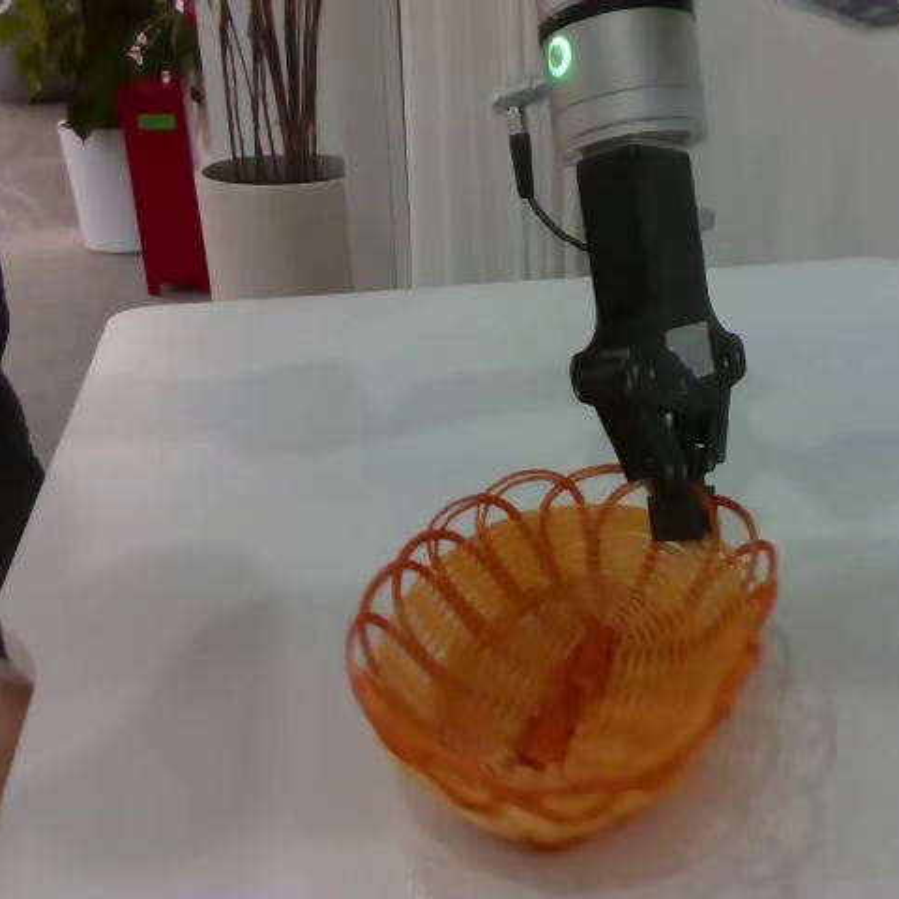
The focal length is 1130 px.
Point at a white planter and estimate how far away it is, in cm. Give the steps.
Position in the image: (278, 238)
Edges: (205, 232), (347, 223)
Span in pixels = sqrt((347 - 205)^2 + (232 - 223)^2) = 142 px
True span ≈ 30.1 cm
Distance = focal length * true span / span in pixels = 1130 * 30.1 / 142 = 239.5 cm
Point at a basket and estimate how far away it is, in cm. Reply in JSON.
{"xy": [547, 660], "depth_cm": 40.0}
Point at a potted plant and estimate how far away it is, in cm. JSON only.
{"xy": [272, 201], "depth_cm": 238.3}
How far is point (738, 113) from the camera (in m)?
1.253
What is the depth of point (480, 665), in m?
0.398
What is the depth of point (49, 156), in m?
4.126
